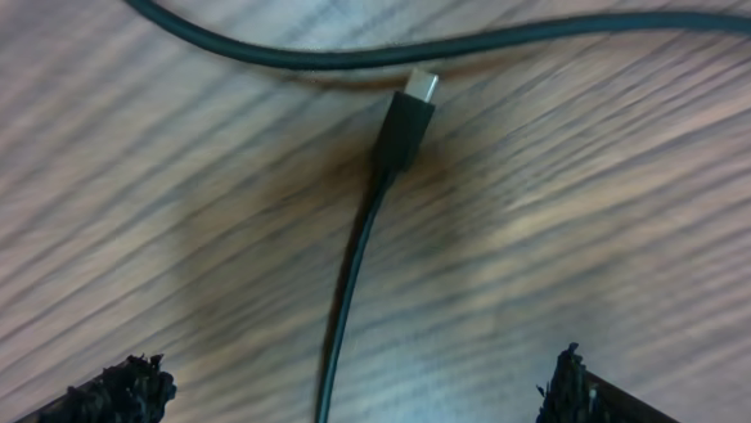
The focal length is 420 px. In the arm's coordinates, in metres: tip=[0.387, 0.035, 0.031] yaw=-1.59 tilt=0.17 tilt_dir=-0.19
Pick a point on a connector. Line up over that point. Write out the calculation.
Connector: at (409, 115)
Going straight down, the gripper lands at: (355, 303)
Gap right in the picture: about 0.015 m
Gap up in the picture: about 0.059 m
Picture right, in the arm's axes = (cos(yaw), sin(yaw)) = (cos(-1.59), sin(-1.59)) = (-0.019, -1.000)
Picture up, in the arm's axes = (-sin(yaw), cos(yaw)) = (1.000, -0.019)
Move = gap right * picture right + gap up * picture up = 0.015 * (-0.019, -1.000) + 0.059 * (1.000, -0.019) = (0.059, -0.016) m
Goal = tip + move = (0.387, 0.035) + (0.059, -0.016) = (0.446, 0.019) m
Length of the move = sqrt(0.059^2 + (-0.016)^2) = 0.061 m
Lined up before the move (within 0.02 m)? 0.061 >= 0.02, so no
